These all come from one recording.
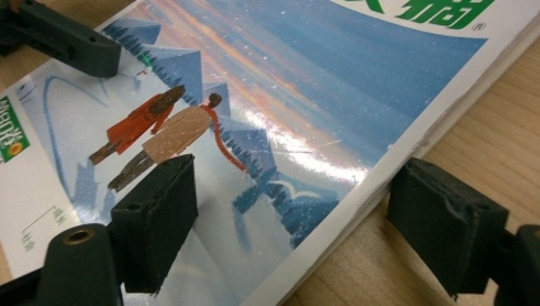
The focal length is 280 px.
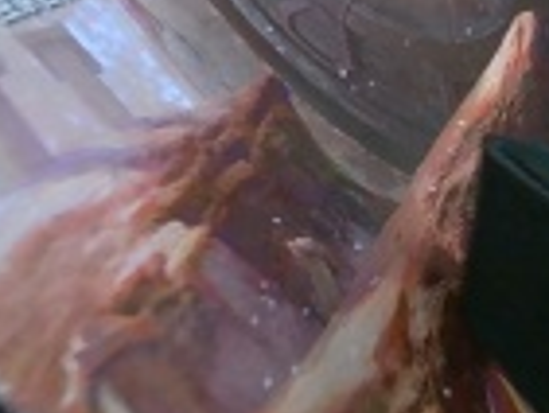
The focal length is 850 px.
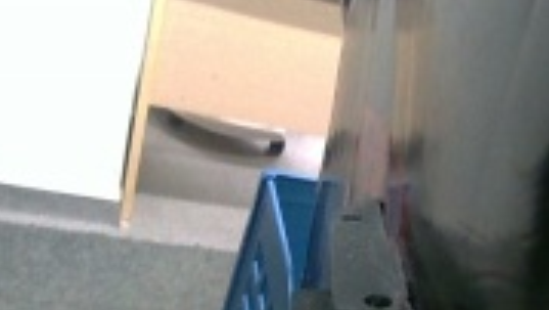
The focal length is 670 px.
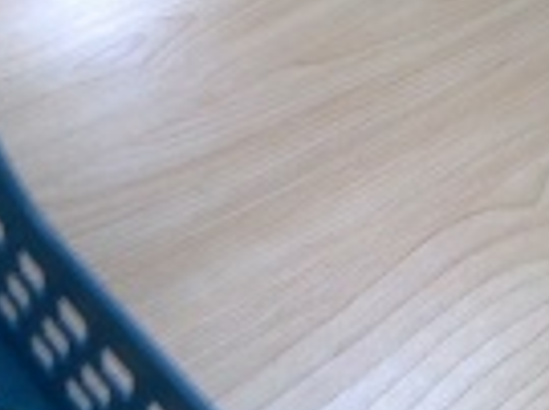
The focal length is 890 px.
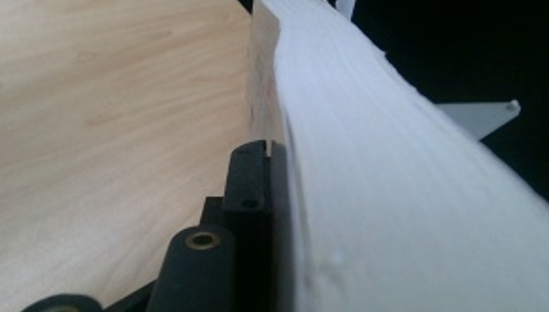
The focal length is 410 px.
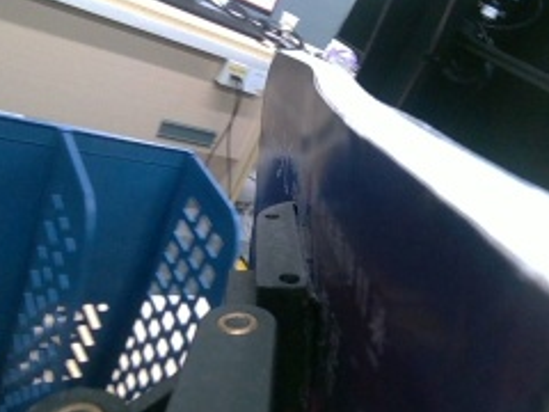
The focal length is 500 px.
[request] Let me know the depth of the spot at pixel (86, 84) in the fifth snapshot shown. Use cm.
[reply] 32.2
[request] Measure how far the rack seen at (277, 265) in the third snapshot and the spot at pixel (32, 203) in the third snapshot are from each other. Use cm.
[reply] 148.3
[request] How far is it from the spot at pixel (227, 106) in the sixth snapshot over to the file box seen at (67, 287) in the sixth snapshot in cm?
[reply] 155.3
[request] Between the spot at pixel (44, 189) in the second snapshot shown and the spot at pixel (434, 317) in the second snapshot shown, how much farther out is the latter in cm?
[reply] 2.1
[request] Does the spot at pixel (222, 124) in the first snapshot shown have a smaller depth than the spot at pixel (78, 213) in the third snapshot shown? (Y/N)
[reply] Y
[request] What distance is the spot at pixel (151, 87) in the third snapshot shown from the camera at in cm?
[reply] 155.0
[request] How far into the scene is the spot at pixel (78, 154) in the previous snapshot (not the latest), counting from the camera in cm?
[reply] 28.7
